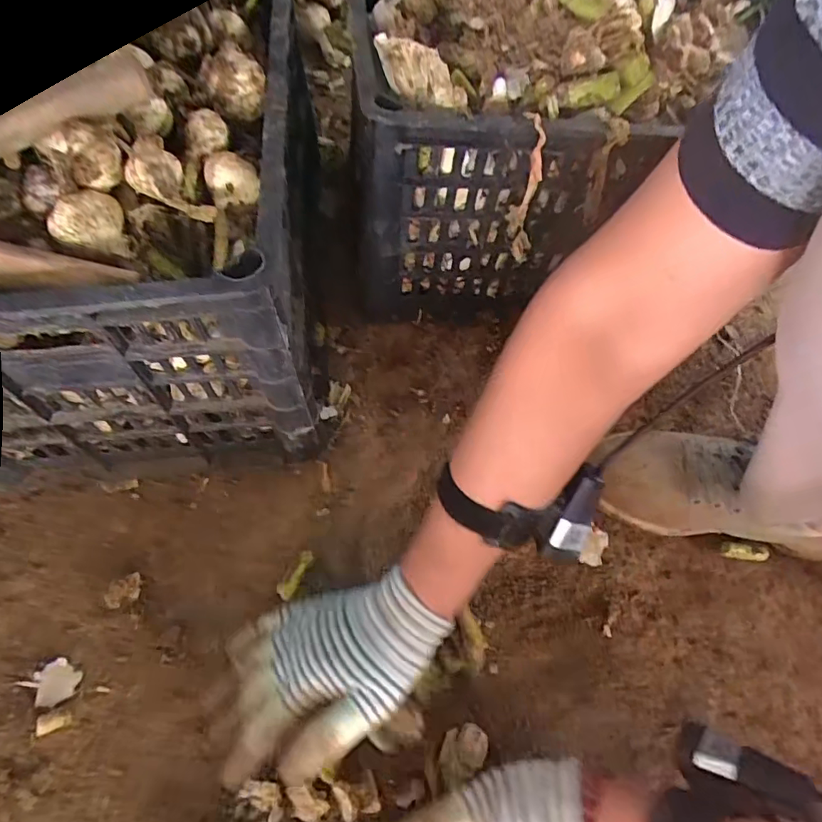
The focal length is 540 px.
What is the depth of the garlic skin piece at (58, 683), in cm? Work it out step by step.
Endpoints: (56, 658), (56, 706)
Physical span ≈ 3.5 cm
Span in pixels = 706 - 658 = 48 px
Depth = focal length * physical span / span in pixels = 540 * 3.5 / 48 = 39.4 cm
